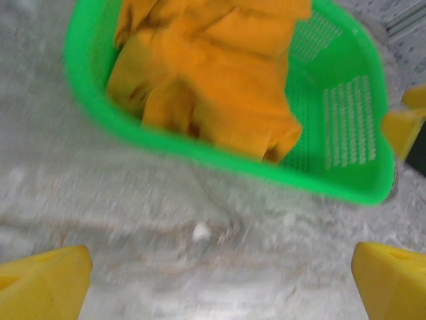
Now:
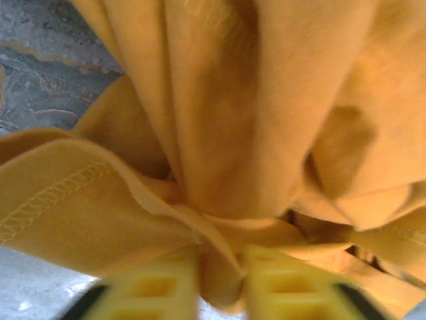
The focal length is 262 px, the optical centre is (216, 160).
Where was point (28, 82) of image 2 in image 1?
[74, 237]
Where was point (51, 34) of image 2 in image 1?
[86, 213]
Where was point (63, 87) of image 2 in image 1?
[89, 237]
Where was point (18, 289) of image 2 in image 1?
out of view
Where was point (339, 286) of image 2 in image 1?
on the gripper
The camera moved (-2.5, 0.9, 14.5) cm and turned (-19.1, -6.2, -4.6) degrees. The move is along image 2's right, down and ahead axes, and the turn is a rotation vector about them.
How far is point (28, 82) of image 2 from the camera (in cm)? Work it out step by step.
In image 1: (74, 237)
Lens distortion: small
With the camera's turn undone = (74, 237) rotated by (19.1, 6.2, 4.6) degrees = (111, 137)
Shift in x = 111 - 28 = 83 px
Pixels from centre = 111 - 216 = -105 px
Depth = (focal length * move right - pixels from centre * move ahead) / shift = (262 * (-2.5) - (-105) * 14.5) / 83 = (-655 - (-1522.5)) / 83 = 867.5 / 83 = 10.5 cm
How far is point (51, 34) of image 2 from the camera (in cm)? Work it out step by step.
In image 1: (86, 213)
Lens distortion: small
With the camera's turn undone = (86, 213) rotated by (19.1, 6.2, 4.6) degrees = (120, 115)
Shift in y = 115 - 34 = 81 px
Pixels from centre = 115 - 160 = -45 px
Depth = (focal length * move down - pixels from centre * move ahead) / shift = (262 * 0.9 - (-45) * 14.5) / 81 = (235.8 - (-652.5)) / 81 = 888.3 / 81 = 11.0 cm
